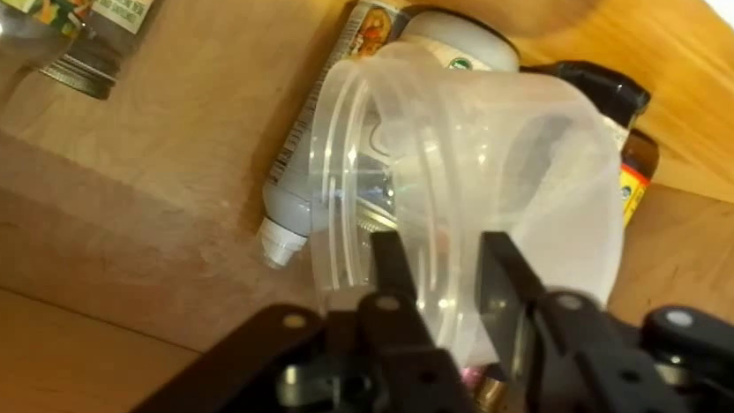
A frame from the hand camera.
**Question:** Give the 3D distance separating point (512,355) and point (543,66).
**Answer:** 29.0 centimeters

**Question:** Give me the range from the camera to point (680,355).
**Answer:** 11.8 centimeters

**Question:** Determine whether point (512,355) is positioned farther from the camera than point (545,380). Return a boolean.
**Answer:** true

